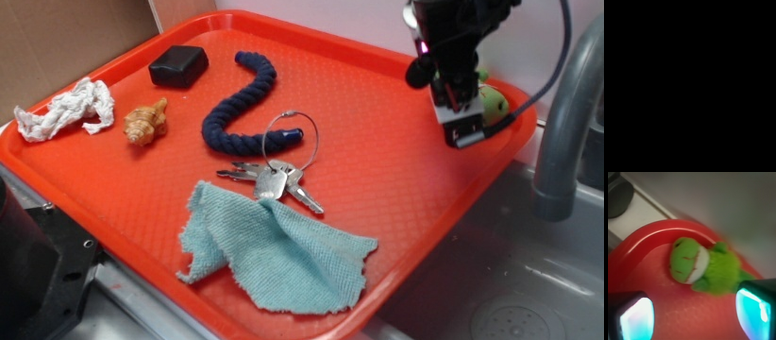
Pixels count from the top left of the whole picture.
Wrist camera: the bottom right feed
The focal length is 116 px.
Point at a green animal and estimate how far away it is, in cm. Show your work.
Position in the image: (705, 268)
Endpoints: (709, 293), (715, 243)
Size in pixels = sqrt((715 - 709)^2 + (293 - 243)^2) = 50 px
Actual size ≈ 4.0 cm
Distance from the camera = focal length * actual size / size in pixels = 116 * 4.0 / 50 = 9.3 cm
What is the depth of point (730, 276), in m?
0.091
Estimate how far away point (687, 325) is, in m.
0.100
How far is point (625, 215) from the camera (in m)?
0.104
